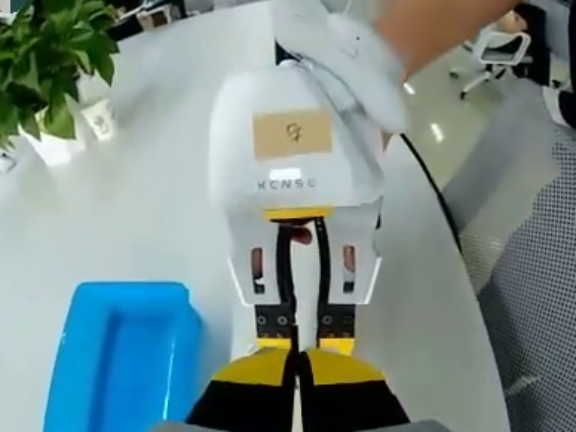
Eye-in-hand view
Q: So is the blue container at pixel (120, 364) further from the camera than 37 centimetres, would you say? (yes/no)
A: no
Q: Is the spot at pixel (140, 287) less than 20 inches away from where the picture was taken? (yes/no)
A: yes
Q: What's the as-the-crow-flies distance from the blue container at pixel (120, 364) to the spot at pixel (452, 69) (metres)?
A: 2.699
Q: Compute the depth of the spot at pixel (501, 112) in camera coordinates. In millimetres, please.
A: 232
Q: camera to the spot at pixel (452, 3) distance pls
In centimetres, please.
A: 15.2
